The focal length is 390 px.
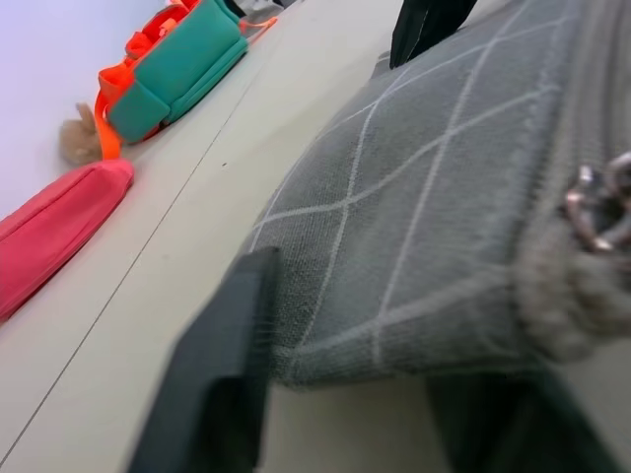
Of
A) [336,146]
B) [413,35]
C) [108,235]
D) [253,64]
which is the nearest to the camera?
[336,146]

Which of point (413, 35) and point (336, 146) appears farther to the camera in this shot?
point (413, 35)

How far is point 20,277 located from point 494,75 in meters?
0.40

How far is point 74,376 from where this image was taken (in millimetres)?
198

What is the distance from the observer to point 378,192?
96 millimetres

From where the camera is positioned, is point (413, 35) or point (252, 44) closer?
point (413, 35)

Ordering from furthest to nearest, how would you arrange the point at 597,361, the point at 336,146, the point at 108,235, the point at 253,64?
the point at 253,64 > the point at 108,235 > the point at 336,146 > the point at 597,361

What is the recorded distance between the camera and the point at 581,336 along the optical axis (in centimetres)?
7.1

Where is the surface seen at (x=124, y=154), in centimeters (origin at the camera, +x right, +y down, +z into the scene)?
(-26.3, -11.7, 53.9)

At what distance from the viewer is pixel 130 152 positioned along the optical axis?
1.765 feet

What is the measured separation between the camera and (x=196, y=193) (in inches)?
11.17

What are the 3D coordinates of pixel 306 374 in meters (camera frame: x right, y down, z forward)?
(-0.002, 0.029, 0.083)

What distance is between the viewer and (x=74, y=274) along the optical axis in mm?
320

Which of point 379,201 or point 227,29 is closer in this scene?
point 379,201

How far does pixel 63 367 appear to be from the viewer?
0.21 metres

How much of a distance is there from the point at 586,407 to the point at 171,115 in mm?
524

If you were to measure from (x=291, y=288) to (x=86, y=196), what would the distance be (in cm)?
35.7

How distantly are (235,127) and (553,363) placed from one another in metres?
0.32

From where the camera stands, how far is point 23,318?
316mm

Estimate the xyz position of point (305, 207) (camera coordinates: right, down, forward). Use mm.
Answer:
(-2, -9, 113)

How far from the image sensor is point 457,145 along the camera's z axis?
8.2 cm

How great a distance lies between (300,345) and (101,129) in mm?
543

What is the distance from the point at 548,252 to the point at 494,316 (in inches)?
0.65
